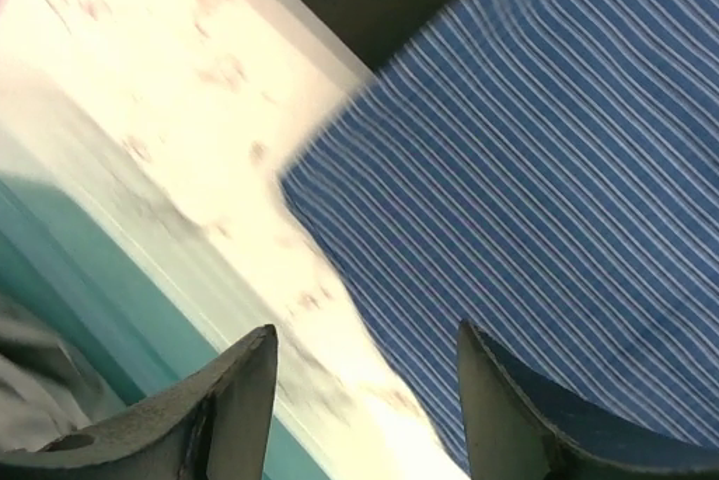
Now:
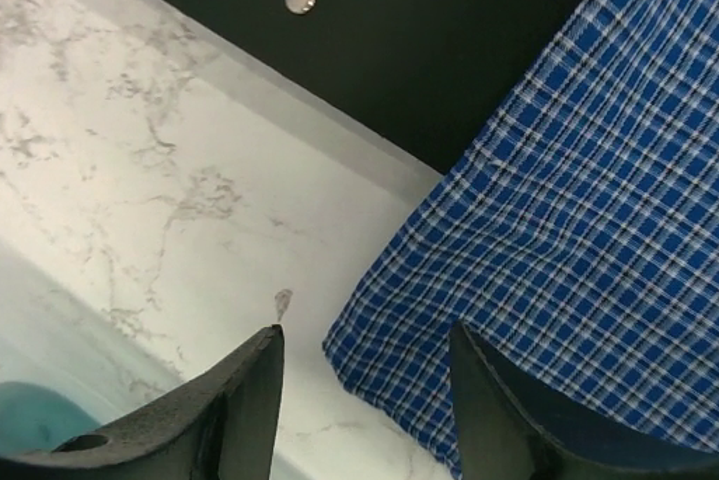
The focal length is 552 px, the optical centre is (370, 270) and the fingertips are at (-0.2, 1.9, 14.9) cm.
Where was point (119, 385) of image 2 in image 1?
[117, 197]
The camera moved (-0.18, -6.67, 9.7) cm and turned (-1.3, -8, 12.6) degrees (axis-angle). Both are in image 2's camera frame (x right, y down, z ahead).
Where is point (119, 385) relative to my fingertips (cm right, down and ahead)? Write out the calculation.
In image 1: (117, 197)
Lens distortion: small
Without the rotation = (117, 197) rotated by (1.3, 8, -12.6) degrees = (194, 234)
Disparity in y = 234 - 385 = -151 px
Pixels from centre = 234 - 270 = -36 px
Depth = (focal length * move down - pixels from centre * move ahead) / disparity = (552 * (-6.67) - (-36) * 9.7) / (-151) = (-3681.84 - (-349.2)) / (-151) = -3332.64 / (-151) = 22.1 cm
Right of the camera: about -10.2 cm
Down from the camera: about 4.6 cm
From the fingertips = (right, down, depth) - fingertips = (-10.2, 4.6, 22.1) - (-0.2, 1.9, 14.9) = (-10.0, 2.7, 7.2) cm
Is that point where the fingertips would close? no
